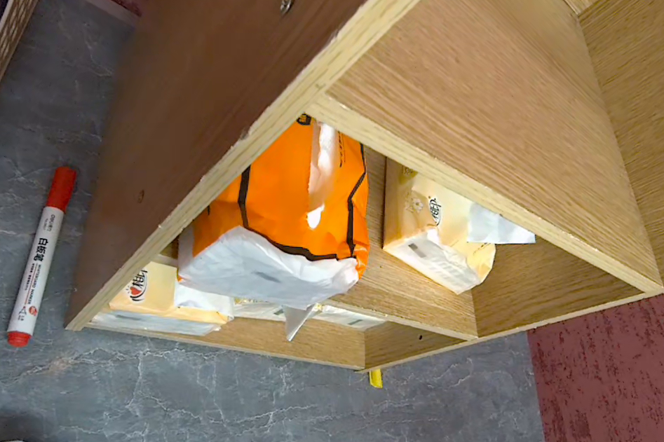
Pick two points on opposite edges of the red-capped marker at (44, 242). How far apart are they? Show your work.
True size ≈ 14.5 cm
Opposite edges: (15, 346), (66, 166)
Apparent size = √((66 - 15)² + (346 - 166)²) = 187 px
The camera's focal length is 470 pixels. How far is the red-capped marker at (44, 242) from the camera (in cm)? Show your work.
Depth = focal length · true size / apparent size = 470 · 14.5 / 187 = 36.4 cm
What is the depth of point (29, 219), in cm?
39.1
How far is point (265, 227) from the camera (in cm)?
23.8
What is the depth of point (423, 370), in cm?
63.3
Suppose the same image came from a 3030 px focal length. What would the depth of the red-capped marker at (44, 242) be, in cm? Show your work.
Depth = focal length · true size / apparent size = 3030 · 14.5 / 187 = 234.9 cm
